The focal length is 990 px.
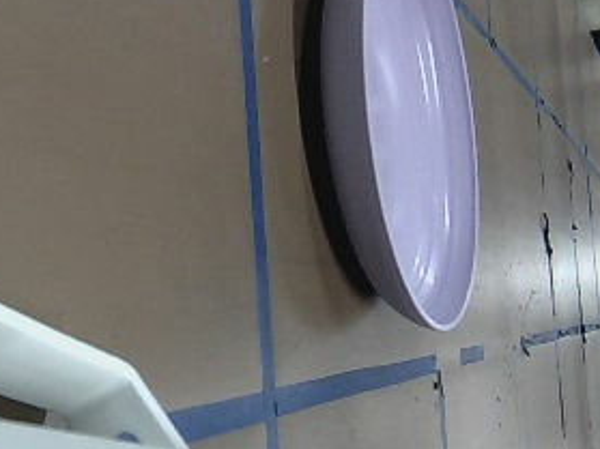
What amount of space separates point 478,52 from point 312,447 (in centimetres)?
46.0

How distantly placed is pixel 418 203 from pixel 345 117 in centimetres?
14.2

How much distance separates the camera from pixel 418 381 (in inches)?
20.24

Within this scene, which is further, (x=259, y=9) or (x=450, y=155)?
(x=450, y=155)

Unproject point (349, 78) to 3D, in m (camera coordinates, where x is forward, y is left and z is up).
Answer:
(0.381, -0.018, 0.055)

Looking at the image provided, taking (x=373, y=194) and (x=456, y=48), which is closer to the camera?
(x=373, y=194)

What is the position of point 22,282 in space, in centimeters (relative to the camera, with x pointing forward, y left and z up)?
(21.4, 6.1, -1.3)

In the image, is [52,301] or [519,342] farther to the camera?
[519,342]

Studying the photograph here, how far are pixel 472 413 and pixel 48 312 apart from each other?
17.59 inches

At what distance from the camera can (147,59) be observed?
0.913ft

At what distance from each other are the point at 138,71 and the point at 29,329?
0.109 meters

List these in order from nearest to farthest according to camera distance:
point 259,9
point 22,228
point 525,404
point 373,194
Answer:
1. point 22,228
2. point 259,9
3. point 373,194
4. point 525,404

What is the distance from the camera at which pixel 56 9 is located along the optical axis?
9.36 inches

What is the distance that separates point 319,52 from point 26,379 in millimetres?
251

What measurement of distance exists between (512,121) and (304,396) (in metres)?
0.556

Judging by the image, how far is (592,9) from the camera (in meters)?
1.578

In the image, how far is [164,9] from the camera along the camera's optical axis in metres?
0.291

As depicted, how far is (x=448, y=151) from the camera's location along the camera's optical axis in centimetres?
55.2

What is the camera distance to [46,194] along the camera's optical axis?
0.226 m

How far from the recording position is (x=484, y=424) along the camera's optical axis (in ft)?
2.160

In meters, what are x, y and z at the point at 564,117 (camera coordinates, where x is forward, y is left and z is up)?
(1.243, -0.314, 0.128)

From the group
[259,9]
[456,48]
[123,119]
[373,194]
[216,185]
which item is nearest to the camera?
[123,119]

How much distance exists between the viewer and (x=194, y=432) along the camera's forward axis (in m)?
0.283
